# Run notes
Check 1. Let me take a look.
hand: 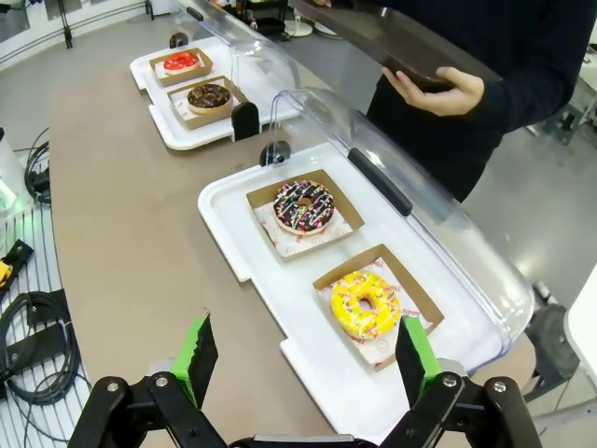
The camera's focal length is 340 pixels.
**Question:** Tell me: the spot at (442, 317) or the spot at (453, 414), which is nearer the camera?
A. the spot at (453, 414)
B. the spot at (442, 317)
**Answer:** A

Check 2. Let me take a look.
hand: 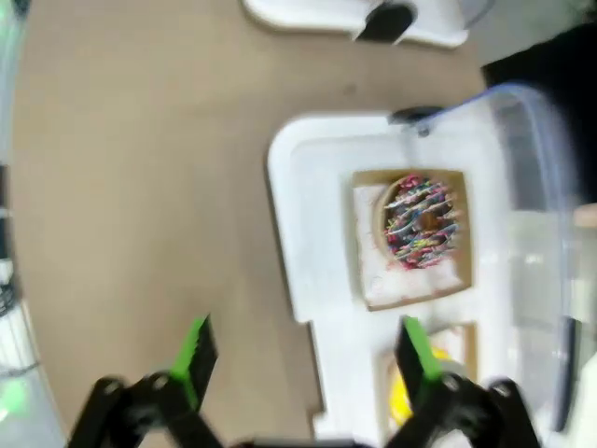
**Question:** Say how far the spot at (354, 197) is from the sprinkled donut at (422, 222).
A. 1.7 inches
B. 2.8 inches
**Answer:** B

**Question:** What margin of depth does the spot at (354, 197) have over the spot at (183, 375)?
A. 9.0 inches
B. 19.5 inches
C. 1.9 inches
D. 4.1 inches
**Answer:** A

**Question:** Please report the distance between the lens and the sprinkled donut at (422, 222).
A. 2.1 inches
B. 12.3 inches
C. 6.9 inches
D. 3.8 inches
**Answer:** B

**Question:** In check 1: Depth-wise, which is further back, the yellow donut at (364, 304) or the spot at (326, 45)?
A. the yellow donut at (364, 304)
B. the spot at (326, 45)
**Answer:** B

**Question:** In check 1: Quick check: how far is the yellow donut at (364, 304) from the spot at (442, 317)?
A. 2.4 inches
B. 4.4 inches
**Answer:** B

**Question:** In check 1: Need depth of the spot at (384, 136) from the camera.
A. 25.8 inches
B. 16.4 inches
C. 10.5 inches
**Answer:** B

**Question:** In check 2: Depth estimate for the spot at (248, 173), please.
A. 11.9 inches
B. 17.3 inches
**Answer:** A

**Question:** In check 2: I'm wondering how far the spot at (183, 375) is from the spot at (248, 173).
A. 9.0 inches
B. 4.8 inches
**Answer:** A

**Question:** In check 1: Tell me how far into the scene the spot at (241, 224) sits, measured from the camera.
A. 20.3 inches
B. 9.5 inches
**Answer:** A

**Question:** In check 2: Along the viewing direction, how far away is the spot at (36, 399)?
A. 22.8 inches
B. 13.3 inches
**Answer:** B

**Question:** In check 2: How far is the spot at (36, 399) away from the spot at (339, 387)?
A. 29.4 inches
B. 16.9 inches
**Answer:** B

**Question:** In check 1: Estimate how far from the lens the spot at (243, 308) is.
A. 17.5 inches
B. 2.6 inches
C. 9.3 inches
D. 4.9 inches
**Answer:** A

